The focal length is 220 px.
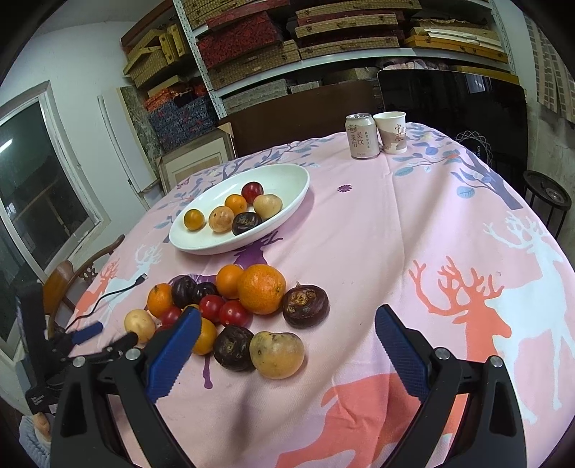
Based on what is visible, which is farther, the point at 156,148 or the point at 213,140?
the point at 156,148

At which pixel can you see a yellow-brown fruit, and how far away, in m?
[277,355], 0.142 m

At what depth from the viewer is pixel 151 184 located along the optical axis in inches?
53.18

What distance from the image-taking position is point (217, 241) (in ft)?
1.06

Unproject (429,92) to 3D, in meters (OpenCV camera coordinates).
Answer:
(0.672, -0.736, 0.708)

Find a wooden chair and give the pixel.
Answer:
[72, 277]

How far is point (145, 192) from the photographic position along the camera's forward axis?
130.8 cm

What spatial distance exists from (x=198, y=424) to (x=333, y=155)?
0.52 metres

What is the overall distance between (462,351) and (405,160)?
358mm

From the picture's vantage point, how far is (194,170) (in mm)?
1291

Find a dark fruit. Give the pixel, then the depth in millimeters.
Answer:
[234,347], 165 millimeters

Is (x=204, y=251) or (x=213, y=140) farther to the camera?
(x=213, y=140)

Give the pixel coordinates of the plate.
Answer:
(298, 180)

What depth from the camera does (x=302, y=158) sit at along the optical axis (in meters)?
0.50

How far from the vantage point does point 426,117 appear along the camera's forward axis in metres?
0.80

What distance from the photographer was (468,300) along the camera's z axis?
0.14 metres

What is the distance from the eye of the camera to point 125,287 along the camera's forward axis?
321 mm

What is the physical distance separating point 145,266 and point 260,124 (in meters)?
1.04

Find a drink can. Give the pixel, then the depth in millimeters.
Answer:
(362,136), 384 millimeters

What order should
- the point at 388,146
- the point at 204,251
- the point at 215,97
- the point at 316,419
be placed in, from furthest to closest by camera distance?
the point at 215,97
the point at 388,146
the point at 204,251
the point at 316,419

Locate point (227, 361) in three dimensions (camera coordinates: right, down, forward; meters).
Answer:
(-0.051, 0.094, 0.159)

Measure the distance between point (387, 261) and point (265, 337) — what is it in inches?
5.62
